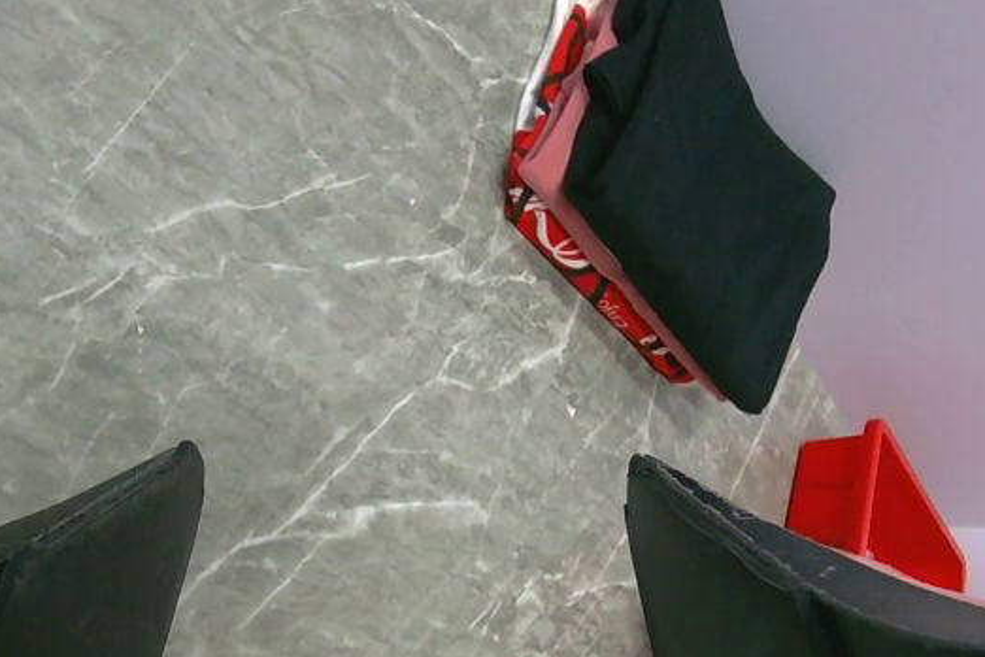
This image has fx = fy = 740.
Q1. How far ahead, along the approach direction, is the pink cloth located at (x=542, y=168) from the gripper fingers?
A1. 30.5 centimeters

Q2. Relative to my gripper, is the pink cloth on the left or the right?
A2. right

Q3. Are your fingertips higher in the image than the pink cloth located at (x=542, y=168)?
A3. no

